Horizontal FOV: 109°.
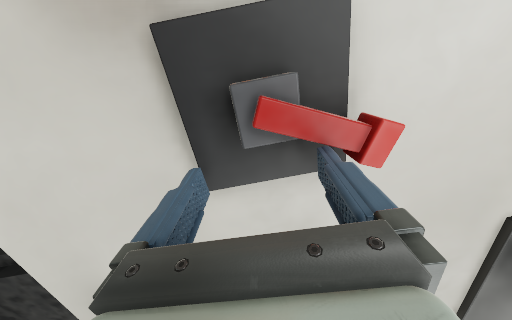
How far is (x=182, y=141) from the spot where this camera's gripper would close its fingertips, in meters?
0.088

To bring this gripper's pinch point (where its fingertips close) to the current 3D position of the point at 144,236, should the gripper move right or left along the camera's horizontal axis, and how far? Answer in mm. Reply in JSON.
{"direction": "left", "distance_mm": 58}

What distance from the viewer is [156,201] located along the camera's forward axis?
0.212 meters

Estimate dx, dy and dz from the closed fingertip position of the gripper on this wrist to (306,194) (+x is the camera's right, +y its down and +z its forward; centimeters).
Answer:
(5.8, 3.1, 6.6)

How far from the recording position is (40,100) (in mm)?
161

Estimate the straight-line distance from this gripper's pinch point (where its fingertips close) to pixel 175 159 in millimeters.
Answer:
96

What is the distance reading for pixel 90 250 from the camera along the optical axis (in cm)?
23.7

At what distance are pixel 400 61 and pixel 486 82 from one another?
94 mm

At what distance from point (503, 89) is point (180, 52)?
30.4 cm

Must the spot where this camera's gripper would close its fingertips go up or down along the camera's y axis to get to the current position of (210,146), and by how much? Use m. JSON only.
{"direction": "up", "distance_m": 0.023}

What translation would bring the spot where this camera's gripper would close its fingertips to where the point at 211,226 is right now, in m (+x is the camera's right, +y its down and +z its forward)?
(-0.060, 0.074, 0.079)

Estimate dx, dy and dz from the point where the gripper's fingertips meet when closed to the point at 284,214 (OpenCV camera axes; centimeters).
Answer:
(3.3, 5.8, 7.7)

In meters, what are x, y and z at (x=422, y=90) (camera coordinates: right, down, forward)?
(0.161, -0.067, 0.176)

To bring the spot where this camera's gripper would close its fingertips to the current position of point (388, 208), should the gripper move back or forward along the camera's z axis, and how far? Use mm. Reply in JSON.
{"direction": "back", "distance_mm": 77}

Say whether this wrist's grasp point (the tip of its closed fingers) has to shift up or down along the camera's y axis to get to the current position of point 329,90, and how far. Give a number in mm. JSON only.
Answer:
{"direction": "up", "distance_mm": 68}

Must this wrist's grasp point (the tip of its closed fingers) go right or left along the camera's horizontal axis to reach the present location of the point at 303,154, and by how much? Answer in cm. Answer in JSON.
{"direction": "right", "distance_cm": 4.2}

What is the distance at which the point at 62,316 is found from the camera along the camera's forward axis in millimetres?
682

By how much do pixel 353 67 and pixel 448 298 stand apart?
460 millimetres

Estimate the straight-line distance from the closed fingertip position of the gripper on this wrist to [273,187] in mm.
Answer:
66

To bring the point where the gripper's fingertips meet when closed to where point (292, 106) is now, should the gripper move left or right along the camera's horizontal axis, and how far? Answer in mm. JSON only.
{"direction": "right", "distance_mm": 22}
